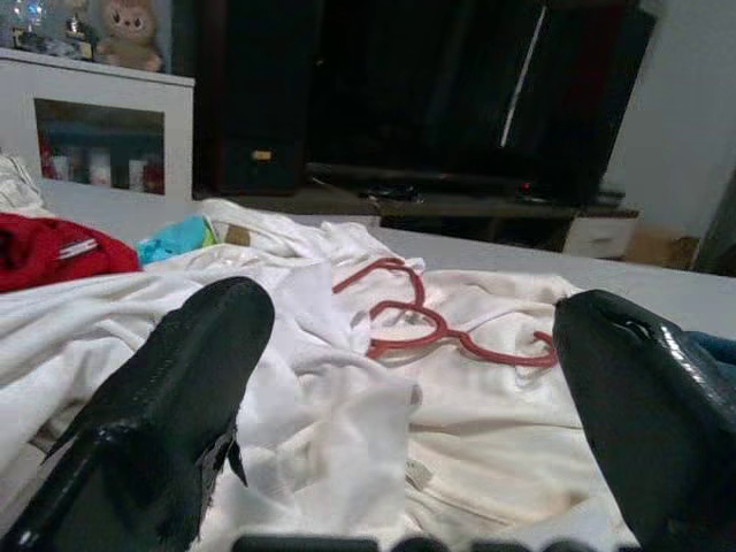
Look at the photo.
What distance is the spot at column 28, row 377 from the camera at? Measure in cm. 18.7
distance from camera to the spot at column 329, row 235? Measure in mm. 594
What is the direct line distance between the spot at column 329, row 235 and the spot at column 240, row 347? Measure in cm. 50.9
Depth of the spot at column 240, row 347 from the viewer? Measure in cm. 8.9
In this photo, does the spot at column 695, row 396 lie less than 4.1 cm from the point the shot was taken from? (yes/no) No.
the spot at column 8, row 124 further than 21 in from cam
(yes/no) Yes.
